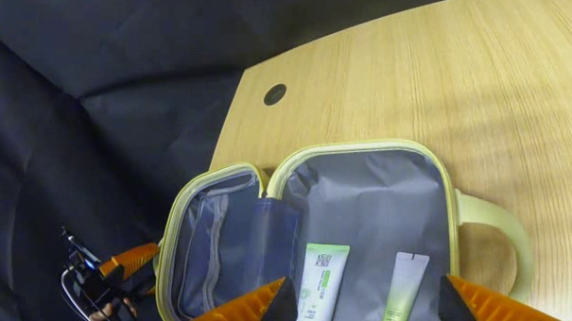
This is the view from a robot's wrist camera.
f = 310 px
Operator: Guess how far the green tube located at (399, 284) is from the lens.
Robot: around 26.6 cm
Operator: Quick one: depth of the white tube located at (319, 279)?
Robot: around 32.1 cm
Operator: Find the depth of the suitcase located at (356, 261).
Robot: around 31.8 cm
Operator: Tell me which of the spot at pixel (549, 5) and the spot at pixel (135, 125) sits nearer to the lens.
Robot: the spot at pixel (549, 5)
